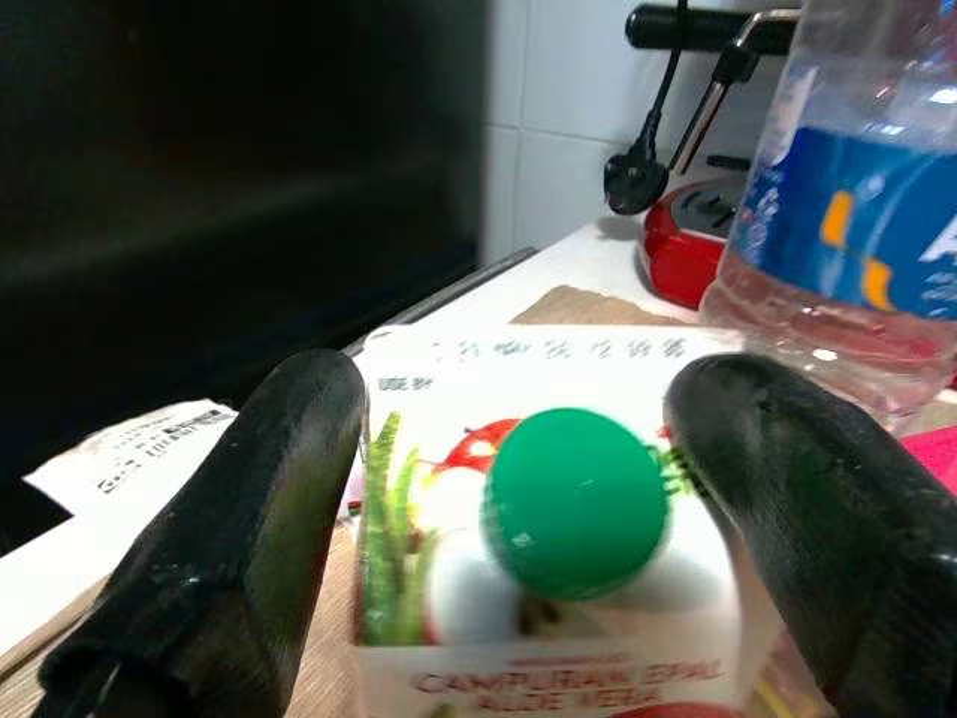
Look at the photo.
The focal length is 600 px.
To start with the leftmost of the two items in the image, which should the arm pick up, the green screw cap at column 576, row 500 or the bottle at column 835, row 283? the green screw cap
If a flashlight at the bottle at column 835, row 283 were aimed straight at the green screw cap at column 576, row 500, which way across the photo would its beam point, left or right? left
